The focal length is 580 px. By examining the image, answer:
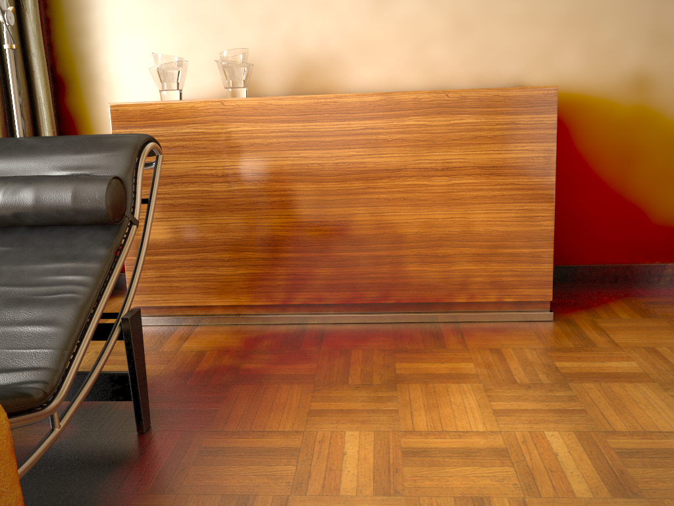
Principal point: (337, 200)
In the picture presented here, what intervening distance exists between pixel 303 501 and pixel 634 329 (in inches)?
57.9

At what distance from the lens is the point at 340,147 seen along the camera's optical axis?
218 cm

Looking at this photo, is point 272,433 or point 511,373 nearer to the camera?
point 272,433

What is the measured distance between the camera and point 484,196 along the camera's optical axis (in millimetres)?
2181

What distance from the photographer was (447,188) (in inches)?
86.0

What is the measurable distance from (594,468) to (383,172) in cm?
118

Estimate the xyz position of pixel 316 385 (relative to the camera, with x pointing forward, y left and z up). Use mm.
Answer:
(1819, 63, -577)

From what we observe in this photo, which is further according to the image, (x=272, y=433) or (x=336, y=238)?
(x=336, y=238)

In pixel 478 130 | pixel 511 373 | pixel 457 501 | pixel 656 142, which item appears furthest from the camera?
pixel 656 142

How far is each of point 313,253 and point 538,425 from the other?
102 centimetres

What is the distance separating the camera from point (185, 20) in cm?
257

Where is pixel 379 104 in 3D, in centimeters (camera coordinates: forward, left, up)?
(215, -16, 35)

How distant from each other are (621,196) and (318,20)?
1548mm

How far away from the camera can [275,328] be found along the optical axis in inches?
90.1

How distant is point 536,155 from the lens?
7.03 ft

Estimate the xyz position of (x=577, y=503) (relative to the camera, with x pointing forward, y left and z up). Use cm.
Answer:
(125, -52, -65)

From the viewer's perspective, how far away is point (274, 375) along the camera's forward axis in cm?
190

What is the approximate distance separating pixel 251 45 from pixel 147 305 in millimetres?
1195

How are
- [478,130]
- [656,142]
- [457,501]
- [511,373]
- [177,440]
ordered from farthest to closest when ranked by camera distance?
[656,142], [478,130], [511,373], [177,440], [457,501]

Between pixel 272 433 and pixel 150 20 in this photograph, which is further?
pixel 150 20

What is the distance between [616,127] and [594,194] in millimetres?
306

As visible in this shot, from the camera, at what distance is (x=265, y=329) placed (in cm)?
228

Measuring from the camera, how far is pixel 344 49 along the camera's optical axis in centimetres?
255
